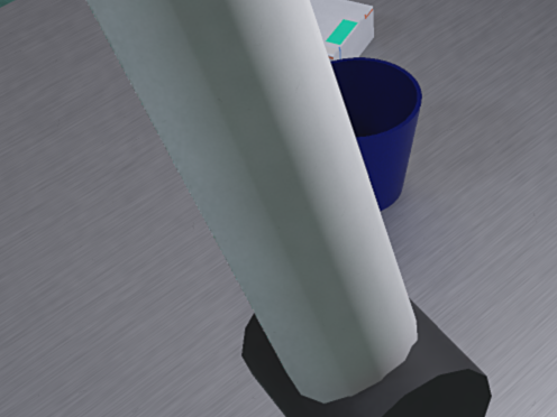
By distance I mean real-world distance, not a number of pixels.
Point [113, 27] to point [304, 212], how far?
Approx. 3.5 in
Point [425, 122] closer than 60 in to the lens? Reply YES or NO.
YES
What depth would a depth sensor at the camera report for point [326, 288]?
Approx. 15.1 in
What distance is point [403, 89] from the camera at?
Approx. 28.1 in
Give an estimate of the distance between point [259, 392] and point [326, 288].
Approx. 10.2 in
